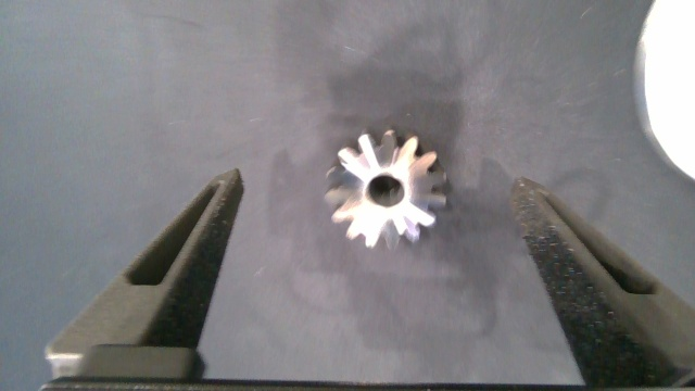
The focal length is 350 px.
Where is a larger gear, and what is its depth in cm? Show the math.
Position in the image: (382, 194)
Edges: (385, 134), (385, 239)
Size in the image = 239 - 134 = 105 px
Physical size ≈ 4.6 cm
Distance from the camera = focal length * physical size / size in the image = 350 * 4.6 / 105 = 15.3 cm
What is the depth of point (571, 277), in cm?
8.9
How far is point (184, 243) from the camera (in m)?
0.091
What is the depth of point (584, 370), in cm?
8.4
